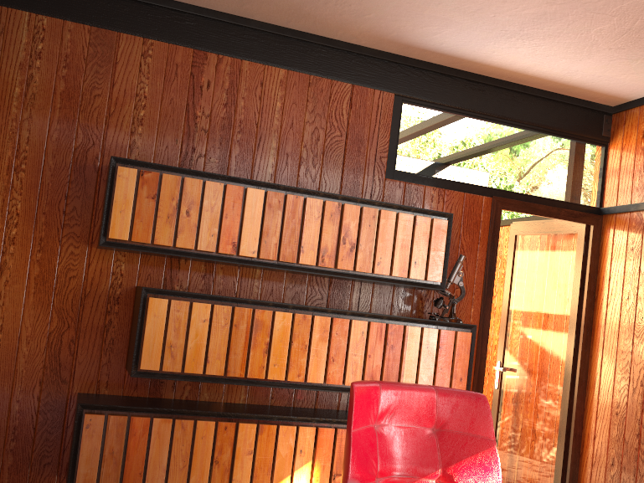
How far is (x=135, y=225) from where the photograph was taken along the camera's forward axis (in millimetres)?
3210

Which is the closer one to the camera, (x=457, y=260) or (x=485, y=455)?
(x=485, y=455)

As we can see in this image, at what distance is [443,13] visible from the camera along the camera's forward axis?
3360 millimetres

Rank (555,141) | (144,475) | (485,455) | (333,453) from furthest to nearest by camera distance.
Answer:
(555,141) → (333,453) → (144,475) → (485,455)

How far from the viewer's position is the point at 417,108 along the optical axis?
4029 millimetres

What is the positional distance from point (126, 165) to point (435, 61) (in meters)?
1.75

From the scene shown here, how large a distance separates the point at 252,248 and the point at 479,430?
1.30m

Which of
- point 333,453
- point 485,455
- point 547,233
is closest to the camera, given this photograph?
point 485,455

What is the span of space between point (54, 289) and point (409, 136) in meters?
1.95

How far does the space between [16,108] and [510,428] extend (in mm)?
3402

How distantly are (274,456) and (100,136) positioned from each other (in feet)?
5.51

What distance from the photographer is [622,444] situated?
3.92m

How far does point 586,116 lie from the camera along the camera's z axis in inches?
171

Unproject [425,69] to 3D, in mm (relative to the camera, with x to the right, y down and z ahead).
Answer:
(558, -926, 4005)

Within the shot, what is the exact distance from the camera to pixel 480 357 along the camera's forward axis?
13.3 ft

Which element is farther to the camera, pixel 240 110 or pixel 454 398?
pixel 240 110

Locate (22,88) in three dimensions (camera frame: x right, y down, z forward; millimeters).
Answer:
(-1345, -687, 3394)

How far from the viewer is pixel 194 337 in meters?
3.27

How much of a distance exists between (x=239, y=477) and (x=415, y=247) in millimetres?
1355

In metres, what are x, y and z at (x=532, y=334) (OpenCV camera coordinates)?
(1.33, 0.59, 4.65)

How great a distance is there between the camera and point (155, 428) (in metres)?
3.20

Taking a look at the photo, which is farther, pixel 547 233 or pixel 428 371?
pixel 547 233

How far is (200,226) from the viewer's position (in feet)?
10.8
